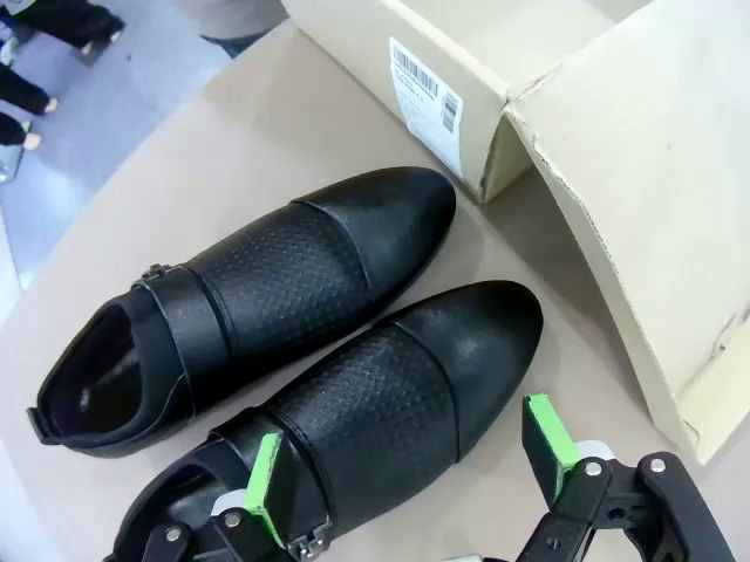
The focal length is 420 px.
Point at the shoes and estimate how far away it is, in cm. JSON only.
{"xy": [294, 282], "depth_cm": 20.3}
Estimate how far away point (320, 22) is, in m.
0.23
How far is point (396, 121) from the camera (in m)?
0.26
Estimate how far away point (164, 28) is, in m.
1.38
